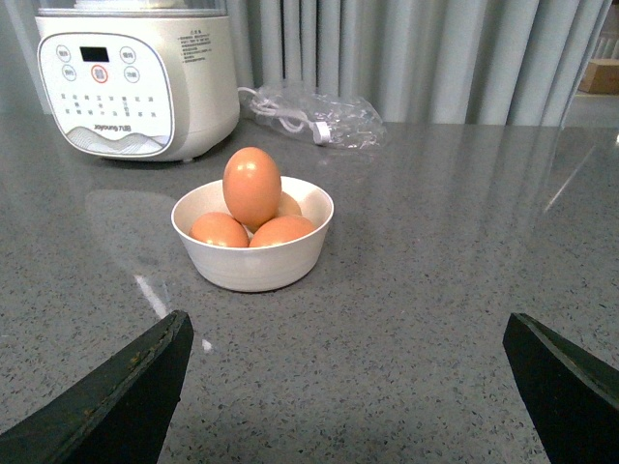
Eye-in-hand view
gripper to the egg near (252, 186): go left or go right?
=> left
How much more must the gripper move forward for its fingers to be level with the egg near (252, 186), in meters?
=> 0.170 meters
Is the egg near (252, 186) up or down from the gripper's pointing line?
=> down
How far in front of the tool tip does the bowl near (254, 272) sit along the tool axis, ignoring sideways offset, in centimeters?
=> 13.1 centimeters
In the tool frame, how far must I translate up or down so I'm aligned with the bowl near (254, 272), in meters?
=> 0.077 meters down
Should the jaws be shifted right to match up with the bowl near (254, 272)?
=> no
